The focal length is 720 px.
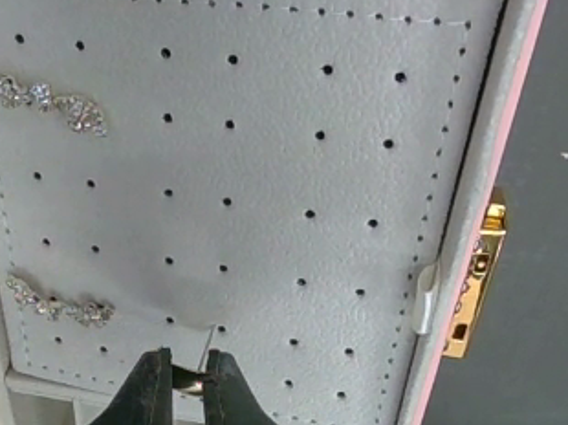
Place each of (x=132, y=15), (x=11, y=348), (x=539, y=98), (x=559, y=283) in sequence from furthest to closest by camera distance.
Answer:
1. (x=559, y=283)
2. (x=539, y=98)
3. (x=11, y=348)
4. (x=132, y=15)

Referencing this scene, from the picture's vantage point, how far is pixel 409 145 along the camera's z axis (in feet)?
0.425

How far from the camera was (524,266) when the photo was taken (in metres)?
0.232

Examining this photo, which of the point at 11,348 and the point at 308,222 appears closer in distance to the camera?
the point at 308,222

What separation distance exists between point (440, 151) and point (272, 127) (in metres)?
0.029

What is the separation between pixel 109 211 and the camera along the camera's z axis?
146 millimetres

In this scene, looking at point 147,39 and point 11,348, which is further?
point 11,348

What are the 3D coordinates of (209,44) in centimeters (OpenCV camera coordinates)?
(-1.3, -2.9, 12.5)

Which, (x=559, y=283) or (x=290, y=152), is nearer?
(x=290, y=152)

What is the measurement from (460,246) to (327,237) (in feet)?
0.082

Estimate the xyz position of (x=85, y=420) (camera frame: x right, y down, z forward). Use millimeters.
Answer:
(-52, 55, 180)

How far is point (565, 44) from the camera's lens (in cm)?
19.6

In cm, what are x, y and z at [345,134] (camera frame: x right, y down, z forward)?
(1.0, -1.3, 13.0)

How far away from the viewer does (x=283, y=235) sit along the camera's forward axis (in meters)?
0.143

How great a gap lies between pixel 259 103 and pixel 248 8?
0.65 inches

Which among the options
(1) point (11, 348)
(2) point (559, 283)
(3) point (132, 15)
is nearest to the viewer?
(3) point (132, 15)

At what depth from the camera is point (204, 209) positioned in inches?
5.60

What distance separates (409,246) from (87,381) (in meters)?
0.086

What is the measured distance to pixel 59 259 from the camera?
0.505 ft

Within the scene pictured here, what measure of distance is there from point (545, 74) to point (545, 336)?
0.296 feet

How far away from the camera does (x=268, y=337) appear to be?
0.156m

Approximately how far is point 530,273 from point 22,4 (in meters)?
0.172

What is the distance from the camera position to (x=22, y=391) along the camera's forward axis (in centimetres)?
17.4
